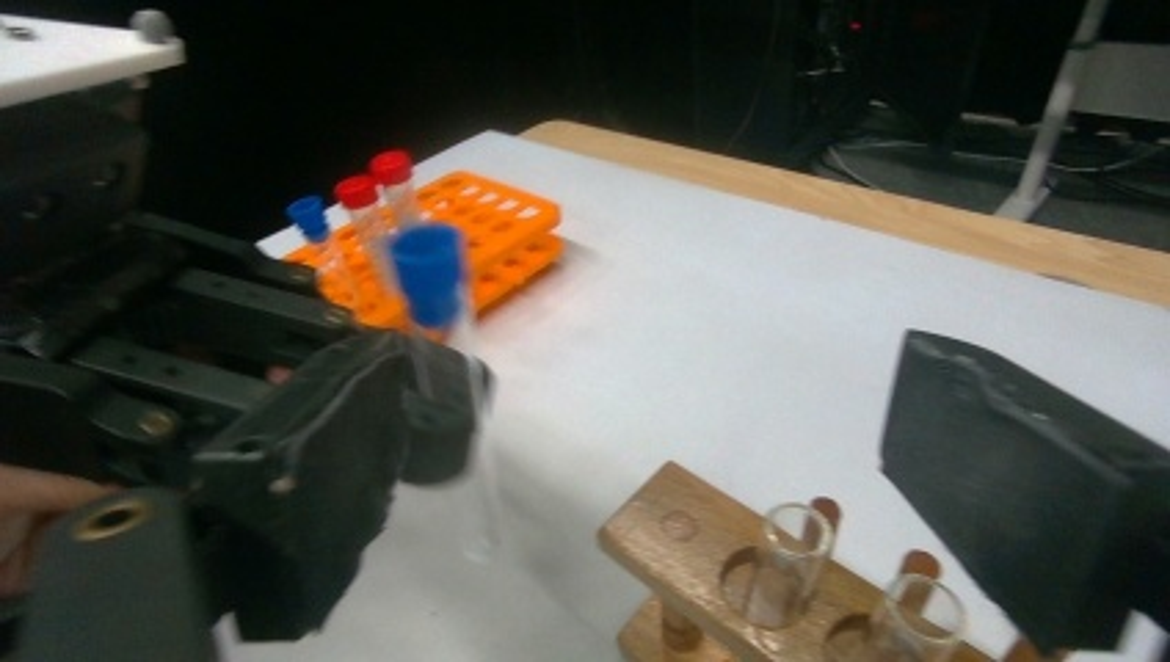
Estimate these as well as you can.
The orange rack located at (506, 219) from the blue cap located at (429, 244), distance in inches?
11.6
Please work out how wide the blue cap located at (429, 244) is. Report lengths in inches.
0.5
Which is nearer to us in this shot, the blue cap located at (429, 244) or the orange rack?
blue cap
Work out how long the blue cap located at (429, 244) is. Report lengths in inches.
0.8
